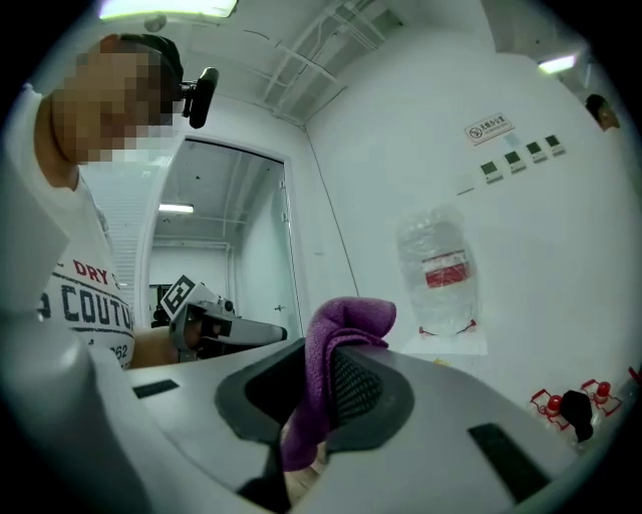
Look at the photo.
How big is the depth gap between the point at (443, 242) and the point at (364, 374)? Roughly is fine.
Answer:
340 millimetres
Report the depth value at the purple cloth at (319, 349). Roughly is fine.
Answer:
85 millimetres
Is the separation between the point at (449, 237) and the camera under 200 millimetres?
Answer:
no
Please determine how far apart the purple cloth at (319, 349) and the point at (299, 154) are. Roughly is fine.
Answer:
1675 millimetres
